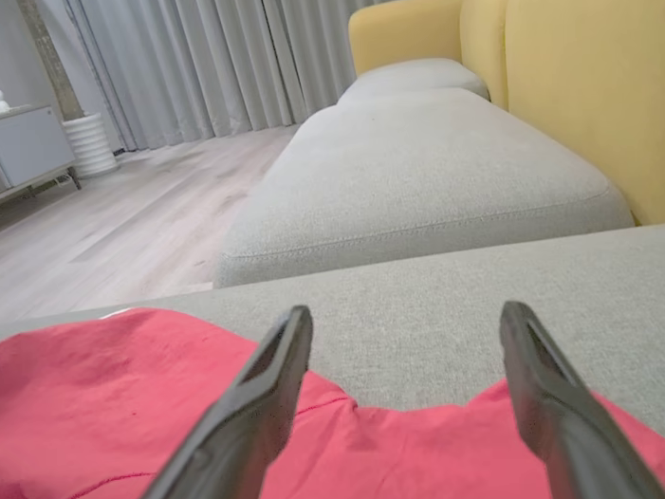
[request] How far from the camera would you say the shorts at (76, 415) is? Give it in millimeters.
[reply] 251mm
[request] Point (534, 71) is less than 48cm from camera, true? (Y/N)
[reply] N
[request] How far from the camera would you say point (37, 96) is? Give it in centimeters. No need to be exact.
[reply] 325cm
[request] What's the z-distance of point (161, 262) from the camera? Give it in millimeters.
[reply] 1611mm
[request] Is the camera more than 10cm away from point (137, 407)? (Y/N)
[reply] Y
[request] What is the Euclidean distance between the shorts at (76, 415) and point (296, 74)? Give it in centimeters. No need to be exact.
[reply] 363cm
